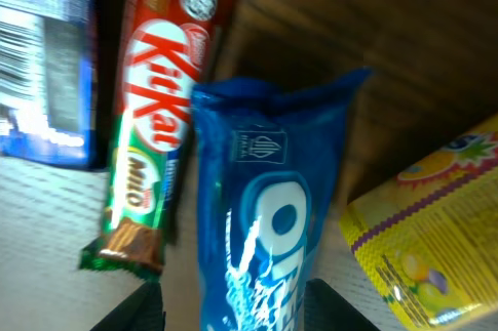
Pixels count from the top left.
**From the viewpoint of someone facing the lens, which side is the blue packet near column 271, row 132 on when compared to the yellow packet near column 452, row 231, left or right?**
right

**Which would survive longer if the image were gradually cropped from the left: the yellow packet near column 452, row 231 or the blue packet near column 271, row 132?**
the yellow packet

